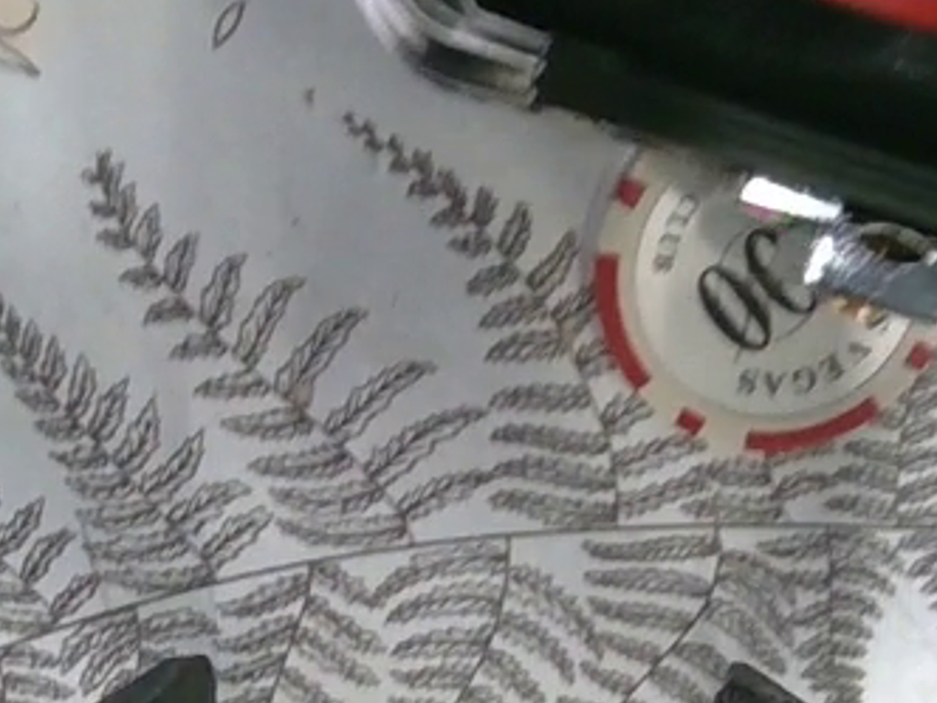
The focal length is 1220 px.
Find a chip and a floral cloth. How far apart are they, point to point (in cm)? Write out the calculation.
Chip: at (769, 368), depth ≈ 13.7 cm
Floral cloth: at (12, 354), depth ≈ 14.2 cm
Offset across the image ≈ 8.8 cm
Depth offset = 14.2 - 13.7 = 0.5 cm
Distance = √(offset across the image² + depth offset²) = √(8.8² + 0.5²) = 8.8 cm
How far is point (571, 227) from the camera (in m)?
0.136
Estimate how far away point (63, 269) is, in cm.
13.9
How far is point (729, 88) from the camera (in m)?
0.097
